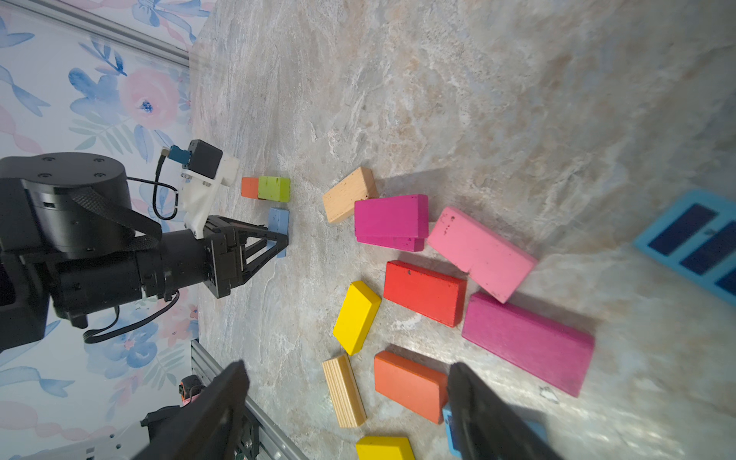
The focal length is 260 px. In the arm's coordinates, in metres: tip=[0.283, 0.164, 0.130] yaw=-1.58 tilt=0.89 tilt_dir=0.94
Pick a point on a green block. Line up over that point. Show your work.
Green block: pixel (274, 187)
Going straight down, the gripper lands at: (467, 314)
Error right in the image ≈ -0.247 m
Error up in the image ≈ 0.105 m
Image right, in the arm's axes = (cos(yaw), sin(yaw)) = (cos(-1.58), sin(-1.58)) = (-0.009, -1.000)
Image up, in the arm's axes = (-sin(yaw), cos(yaw)) = (1.000, -0.009)
Move = error right × image right + error up × image up = -0.247 × (-0.009, -1.000) + 0.105 × (1.000, -0.009) = (0.107, 0.246) m
Target = tip + move = (0.283, 0.164) + (0.107, 0.246) = (0.390, 0.410) m
Length of the move = √(0.107² + 0.246²) = 0.268 m
Lined up to begin with (within 0.02 m)? 0.268 ≥ 0.02, so no
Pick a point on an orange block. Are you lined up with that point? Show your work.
Orange block: pixel (407, 382)
Going straight down, the gripper lands at: (467, 314)
Error right in the image ≈ -0.046 m
Error up in the image ≈ -0.060 m
Image right, in the arm's axes = (cos(yaw), sin(yaw)) = (cos(-1.58), sin(-1.58)) = (-0.009, -1.000)
Image up, in the arm's axes = (-sin(yaw), cos(yaw)) = (1.000, -0.009)
Move = error right × image right + error up × image up = -0.046 × (-0.009, -1.000) + (-0.060) × (1.000, -0.009) = (-0.060, 0.047) m
Target = tip + move = (0.283, 0.164) + (-0.060, 0.047) = (0.223, 0.211) m
Length of the move = √((-0.060)² + 0.047²) = 0.076 m
Lined up (within 0.02 m)? 0.076 ≥ 0.02, so no
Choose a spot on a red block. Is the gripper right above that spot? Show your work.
Red block: pixel (430, 293)
Going straight down, the gripper lands at: (467, 314)
Error right in the image ≈ -0.026 m
Error up in the image ≈ 0.009 m
Image right, in the arm's axes = (cos(yaw), sin(yaw)) = (cos(-1.58), sin(-1.58)) = (-0.009, -1.000)
Image up, in the arm's axes = (-sin(yaw), cos(yaw)) = (1.000, -0.009)
Move = error right × image right + error up × image up = -0.026 × (-0.009, -1.000) + 0.009 × (1.000, -0.009) = (0.009, 0.026) m
Target = tip + move = (0.283, 0.164) + (0.009, 0.026) = (0.292, 0.190) m
Length of the move = √(0.009² + 0.026²) = 0.028 m
Lined up (within 0.02 m)? 0.028 ≥ 0.02, so no
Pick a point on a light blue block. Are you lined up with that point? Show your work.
Light blue block: pixel (277, 214)
Going straight down, the gripper lands at: (467, 314)
Error right in the image ≈ -0.243 m
Error up in the image ≈ 0.072 m
Image right, in the arm's axes = (cos(yaw), sin(yaw)) = (cos(-1.58), sin(-1.58)) = (-0.009, -1.000)
Image up, in the arm's axes = (-sin(yaw), cos(yaw)) = (1.000, -0.009)
Move = error right × image right + error up × image up = -0.243 × (-0.009, -1.000) + 0.072 × (1.000, -0.009) = (0.074, 0.242) m
Target = tip + move = (0.283, 0.164) + (0.074, 0.242) = (0.357, 0.406) m
Length of the move = √(0.074² + 0.242²) = 0.253 m
Lined up (within 0.02 m)? 0.253 ≥ 0.02, so no
